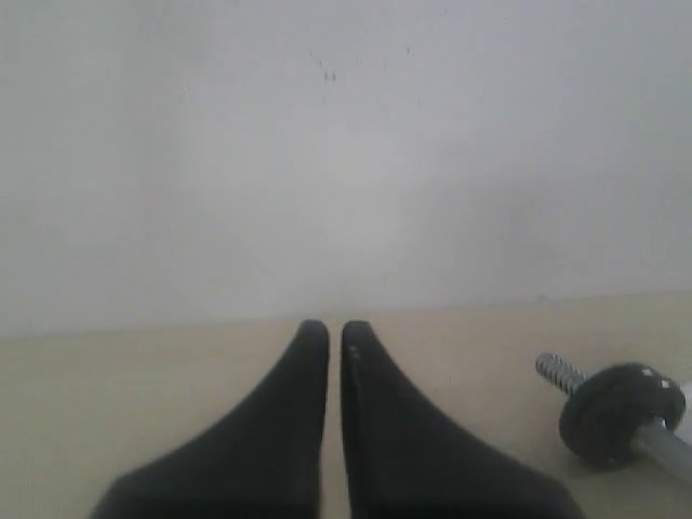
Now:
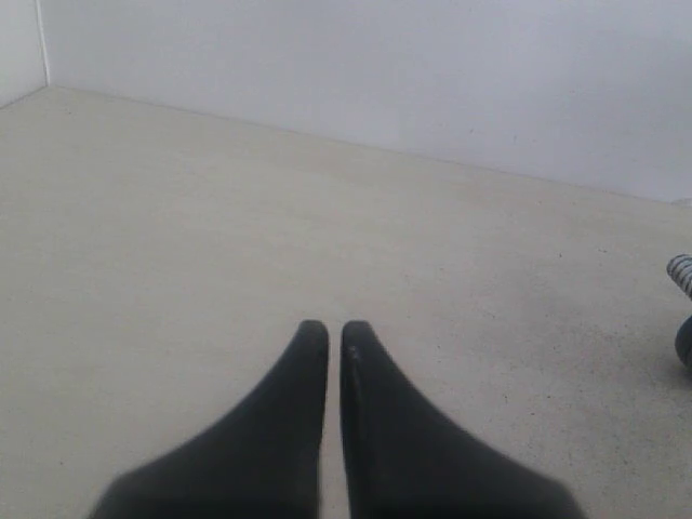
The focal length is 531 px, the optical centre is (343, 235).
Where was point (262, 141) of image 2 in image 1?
[147, 345]
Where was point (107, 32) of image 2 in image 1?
out of view
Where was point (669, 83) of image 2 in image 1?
[491, 208]
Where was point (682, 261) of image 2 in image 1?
[545, 359]
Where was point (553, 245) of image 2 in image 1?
[442, 374]
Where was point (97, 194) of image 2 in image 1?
out of view
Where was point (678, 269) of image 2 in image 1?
[544, 367]
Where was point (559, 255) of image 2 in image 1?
[449, 382]
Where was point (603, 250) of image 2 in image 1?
[486, 364]
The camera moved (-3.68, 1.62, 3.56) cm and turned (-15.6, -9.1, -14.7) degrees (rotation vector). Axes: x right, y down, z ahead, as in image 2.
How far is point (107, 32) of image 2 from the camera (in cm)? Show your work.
In image 1: out of view, so can't triangulate
Estimated depth ≈ 62.6 cm
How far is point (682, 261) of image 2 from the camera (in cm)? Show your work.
In image 1: (545, 359)
Lens distortion: small
Without the rotation = (545, 359) rotated by (15.6, 9.1, 14.7) degrees = (616, 276)
Parallax in x = 616 - 682 = -66 px
Pixels from centre = 616 - 343 = 273 px
Depth = (focal length · move right - pixels from centre · move ahead) / parallax = (531 · (-3.68) - 273 · 3.56) / (-66) = (-1954.08 - 971.88) / (-66) = -2925.96 / (-66) = 44.3 cm
